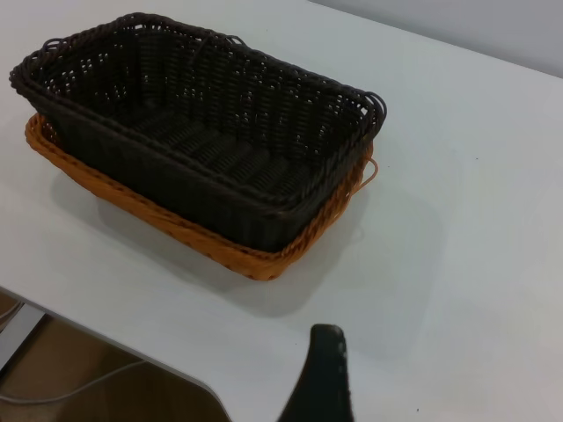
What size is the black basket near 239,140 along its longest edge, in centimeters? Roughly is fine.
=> I'd put the black basket near 239,140 at 31 cm.
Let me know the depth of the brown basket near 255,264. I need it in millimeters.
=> Somewhere near 435 mm.
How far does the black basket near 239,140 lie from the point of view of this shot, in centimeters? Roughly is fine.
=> It's roughly 60 cm from the lens.
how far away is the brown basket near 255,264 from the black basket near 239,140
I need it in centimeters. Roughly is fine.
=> ~21 cm
